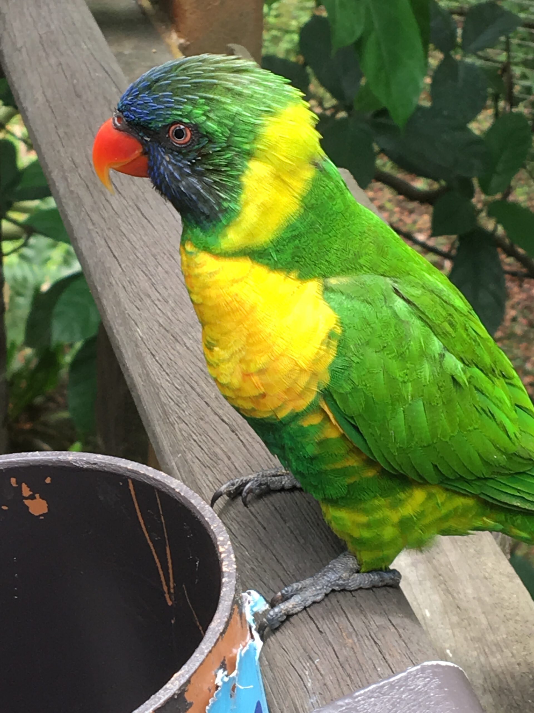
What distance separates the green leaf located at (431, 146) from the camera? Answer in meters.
0.553 m
